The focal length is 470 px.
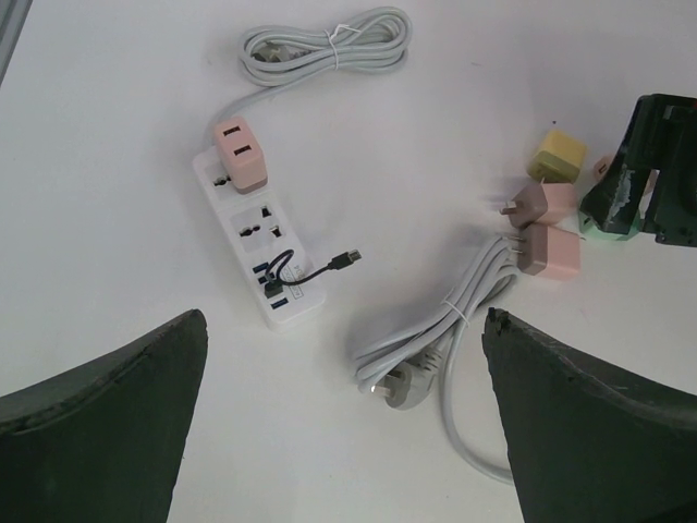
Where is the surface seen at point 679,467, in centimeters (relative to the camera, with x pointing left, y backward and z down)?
(-4.4, -6.1, 2.7)

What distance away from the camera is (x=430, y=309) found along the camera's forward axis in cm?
39.3

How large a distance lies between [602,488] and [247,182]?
0.32 meters

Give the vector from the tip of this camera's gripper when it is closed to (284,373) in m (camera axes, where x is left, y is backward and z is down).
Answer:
(0.048, -0.210, 0.068)

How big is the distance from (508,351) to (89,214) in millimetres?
371

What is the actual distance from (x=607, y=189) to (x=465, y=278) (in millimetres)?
140

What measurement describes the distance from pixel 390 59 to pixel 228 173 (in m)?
0.22

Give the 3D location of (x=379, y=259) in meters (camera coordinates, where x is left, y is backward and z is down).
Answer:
(-0.027, -0.403, -0.001)

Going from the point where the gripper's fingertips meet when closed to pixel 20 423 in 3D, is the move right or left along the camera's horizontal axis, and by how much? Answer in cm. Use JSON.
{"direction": "left", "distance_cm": 4.5}

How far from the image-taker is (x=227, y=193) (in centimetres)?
37.3

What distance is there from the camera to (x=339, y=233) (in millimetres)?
407

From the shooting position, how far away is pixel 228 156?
338 mm

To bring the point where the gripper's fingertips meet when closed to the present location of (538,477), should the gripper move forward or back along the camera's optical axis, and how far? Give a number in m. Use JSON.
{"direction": "back", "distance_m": 0.044}

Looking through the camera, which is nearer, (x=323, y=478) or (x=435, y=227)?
(x=323, y=478)

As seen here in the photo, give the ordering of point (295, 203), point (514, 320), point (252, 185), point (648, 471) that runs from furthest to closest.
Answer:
point (295, 203), point (252, 185), point (514, 320), point (648, 471)

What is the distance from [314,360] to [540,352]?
10.87 inches

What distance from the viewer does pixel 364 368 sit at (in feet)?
1.11

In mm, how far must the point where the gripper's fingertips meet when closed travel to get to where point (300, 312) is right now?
204

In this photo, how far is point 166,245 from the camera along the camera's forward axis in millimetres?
384

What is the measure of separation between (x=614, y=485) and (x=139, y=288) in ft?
1.18

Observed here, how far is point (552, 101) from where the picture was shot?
1.613ft

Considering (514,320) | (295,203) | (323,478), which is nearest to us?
(514,320)

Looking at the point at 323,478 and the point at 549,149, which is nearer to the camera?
the point at 323,478

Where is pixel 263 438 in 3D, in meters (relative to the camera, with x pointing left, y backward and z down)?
(0.063, -0.341, 0.130)

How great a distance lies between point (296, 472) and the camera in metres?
0.34

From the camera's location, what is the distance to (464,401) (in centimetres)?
36.9

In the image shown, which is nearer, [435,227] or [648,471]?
[648,471]
